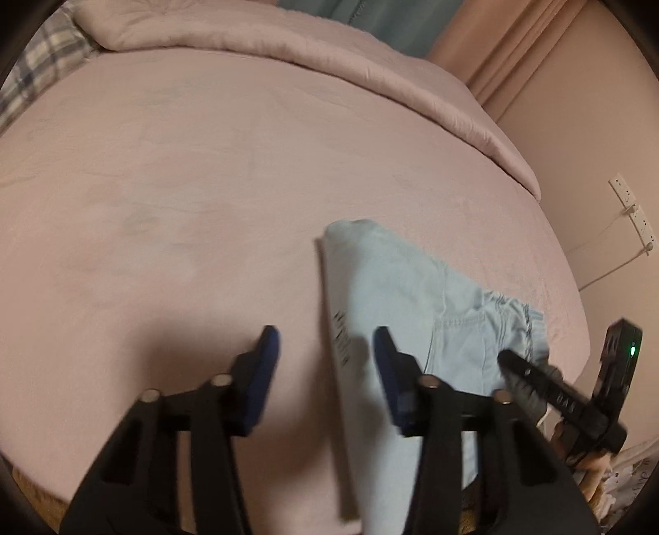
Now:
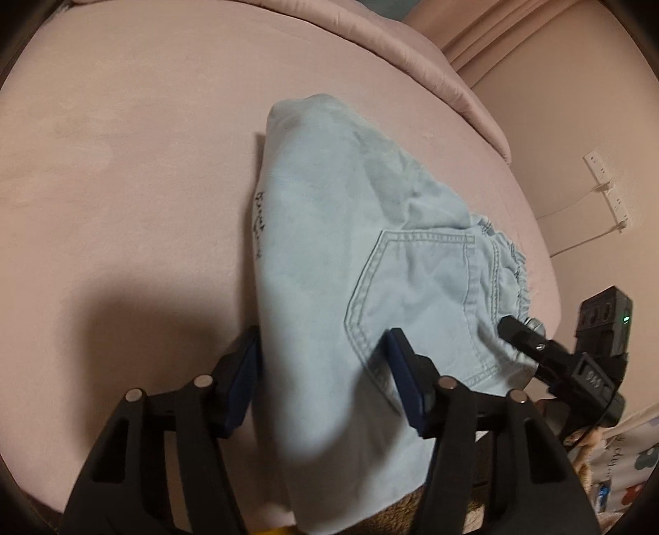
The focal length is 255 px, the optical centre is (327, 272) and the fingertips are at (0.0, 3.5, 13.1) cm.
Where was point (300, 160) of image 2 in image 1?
[366, 286]
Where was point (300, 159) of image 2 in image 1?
[365, 285]
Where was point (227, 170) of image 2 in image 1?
[299, 282]
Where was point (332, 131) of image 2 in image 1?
[383, 256]
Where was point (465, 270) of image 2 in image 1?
[482, 342]
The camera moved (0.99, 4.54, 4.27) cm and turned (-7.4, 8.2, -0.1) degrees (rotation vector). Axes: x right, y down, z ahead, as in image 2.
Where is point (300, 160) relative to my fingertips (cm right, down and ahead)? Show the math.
Match in image 1: (366, 286)
Lens distortion: too large to triangulate
Depth ≈ 11.4 cm
Right of the camera ≈ -1.3 cm
Down from the camera ≈ -5.4 cm
From the fingertips = (right, down, depth) - fingertips = (-1.3, -5.4, 11.4) - (0.0, 3.5, 13.1) = (-1.3, -8.9, -1.7) cm
Is that point where the fingertips would close? no
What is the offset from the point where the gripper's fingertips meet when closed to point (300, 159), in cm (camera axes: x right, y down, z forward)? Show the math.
Match in image 1: (365, 285)
Lens distortion: too large to triangulate
Depth ≈ 11.4 cm
Right of the camera ≈ -1.3 cm
Down from the camera ≈ -5.4 cm
From the fingertips = (right, down, depth) - fingertips = (-1.3, -5.4, 11.4) - (0.0, 3.5, 13.1) = (-1.3, -8.9, -1.7) cm
Is that point where the fingertips would close? no
